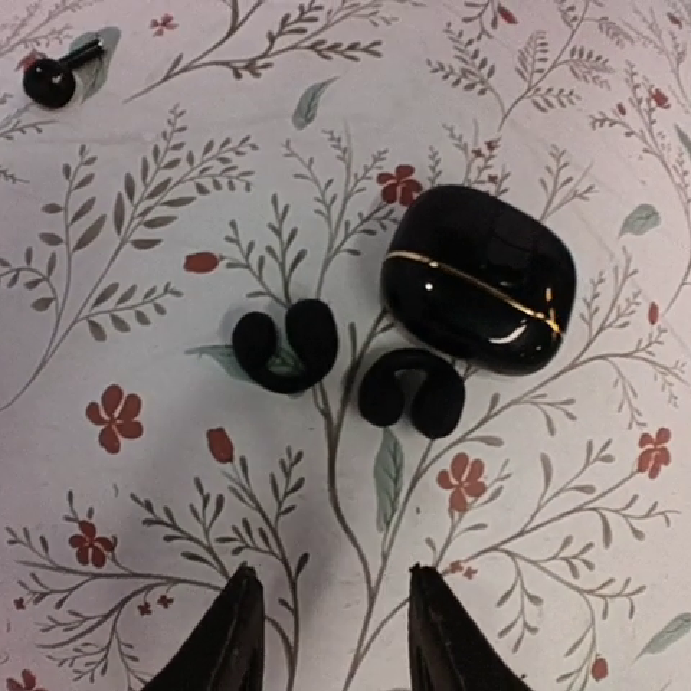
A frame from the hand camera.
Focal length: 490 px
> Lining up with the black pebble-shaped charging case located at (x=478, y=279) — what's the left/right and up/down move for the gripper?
3.5cm right, then 5.0cm up.
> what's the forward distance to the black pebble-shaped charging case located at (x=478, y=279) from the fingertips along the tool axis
5.0cm.
